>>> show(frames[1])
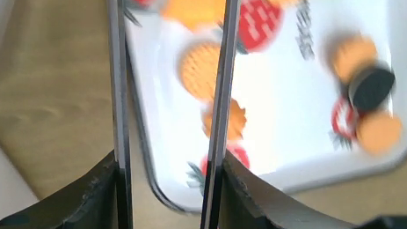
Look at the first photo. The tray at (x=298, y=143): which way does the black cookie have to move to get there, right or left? Left.
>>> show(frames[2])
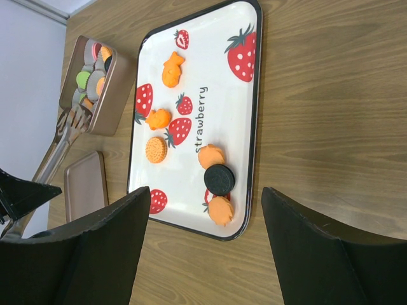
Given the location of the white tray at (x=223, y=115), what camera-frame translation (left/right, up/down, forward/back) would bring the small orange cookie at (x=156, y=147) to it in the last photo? 11.7 centimetres to the right, 4.6 centimetres up, 7.0 centimetres back.
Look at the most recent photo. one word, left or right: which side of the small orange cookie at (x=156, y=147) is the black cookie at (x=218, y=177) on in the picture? Right.
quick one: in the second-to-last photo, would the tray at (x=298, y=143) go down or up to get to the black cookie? Up.
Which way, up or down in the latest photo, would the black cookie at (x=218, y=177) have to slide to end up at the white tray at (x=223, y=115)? Up.
